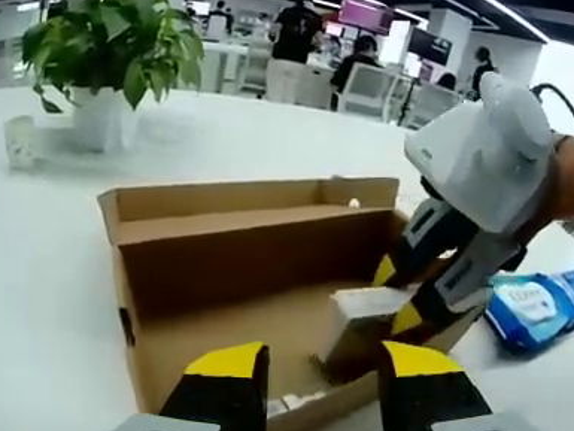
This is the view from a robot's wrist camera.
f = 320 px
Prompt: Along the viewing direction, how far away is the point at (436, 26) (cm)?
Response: 510.4 cm.

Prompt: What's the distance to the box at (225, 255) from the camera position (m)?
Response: 0.267 m.

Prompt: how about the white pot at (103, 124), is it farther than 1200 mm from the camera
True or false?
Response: False.

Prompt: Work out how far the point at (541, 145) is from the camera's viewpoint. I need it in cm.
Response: 10.7 cm.

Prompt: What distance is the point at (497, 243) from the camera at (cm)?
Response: 16.2 cm.

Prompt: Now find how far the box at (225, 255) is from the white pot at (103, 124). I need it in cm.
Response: 40.7 cm.

